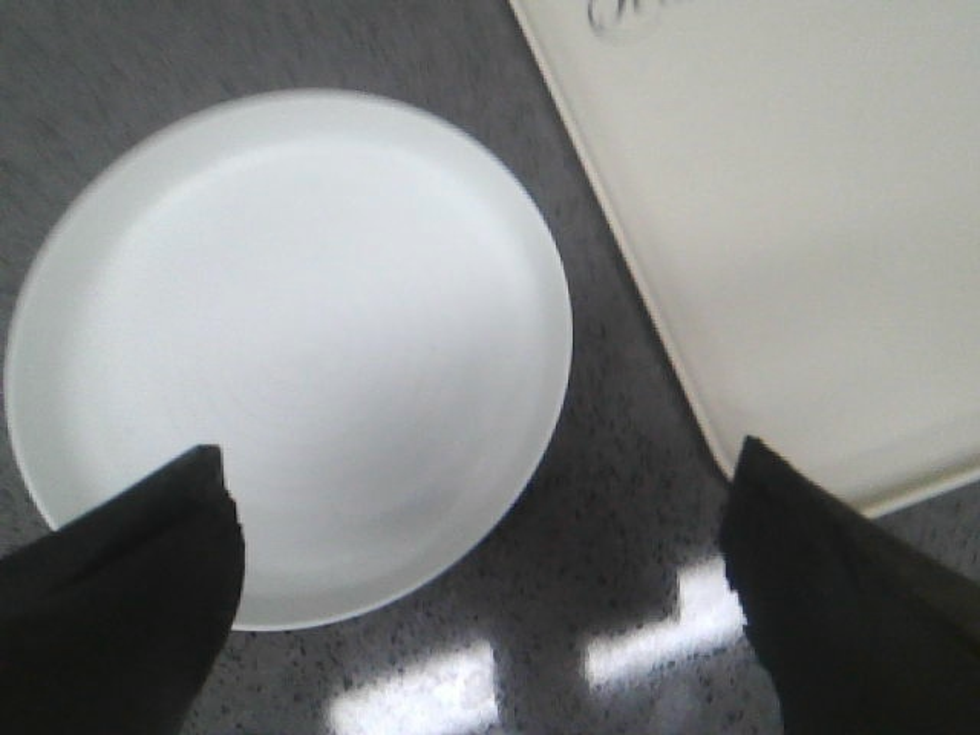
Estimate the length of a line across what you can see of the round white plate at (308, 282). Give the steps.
Real size: about 18.4 cm
Edge pixels: (61, 220), (527, 478)
Apparent size = sqrt((527 - 61)^2 + (478 - 220)^2) = 533 px
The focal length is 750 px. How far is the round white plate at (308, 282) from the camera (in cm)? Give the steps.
Distance from the camera = focal length * real size / apparent size = 750 * 18.4 / 533 = 25.9 cm
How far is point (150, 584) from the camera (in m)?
0.082
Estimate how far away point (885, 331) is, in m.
0.248
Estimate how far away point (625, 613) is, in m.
0.232
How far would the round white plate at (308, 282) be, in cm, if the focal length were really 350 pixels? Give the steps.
Distance from the camera = focal length * real size / apparent size = 350 * 18.4 / 533 = 12.1 cm
